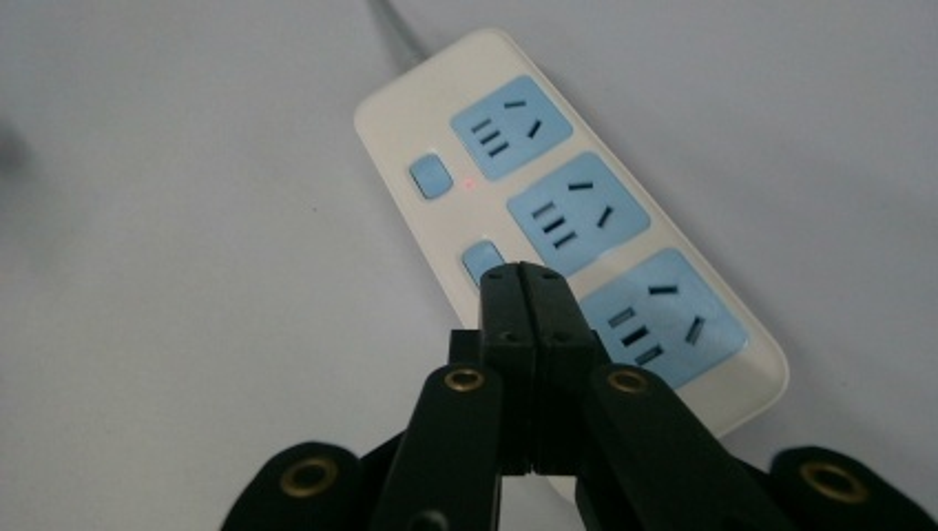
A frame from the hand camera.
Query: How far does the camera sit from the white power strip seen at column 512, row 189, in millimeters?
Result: 160mm
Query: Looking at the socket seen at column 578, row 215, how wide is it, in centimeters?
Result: 3cm
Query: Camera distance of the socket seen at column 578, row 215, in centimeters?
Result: 15cm
